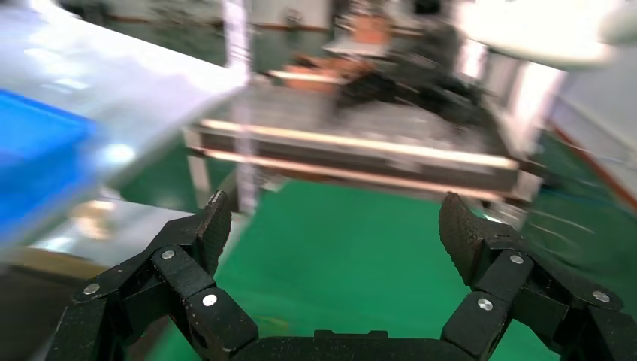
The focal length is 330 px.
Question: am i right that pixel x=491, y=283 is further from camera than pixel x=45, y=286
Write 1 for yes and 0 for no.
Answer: 0

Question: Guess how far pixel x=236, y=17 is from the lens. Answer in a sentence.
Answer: I'd say 779 millimetres.

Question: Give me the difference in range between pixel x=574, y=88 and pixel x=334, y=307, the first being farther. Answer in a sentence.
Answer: Pixel x=574, y=88 is 2375 millimetres farther back.

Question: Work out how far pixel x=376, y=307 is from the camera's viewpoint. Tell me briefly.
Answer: Approximately 573 millimetres.

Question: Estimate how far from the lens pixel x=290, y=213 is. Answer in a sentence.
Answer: I'd estimate 785 millimetres.

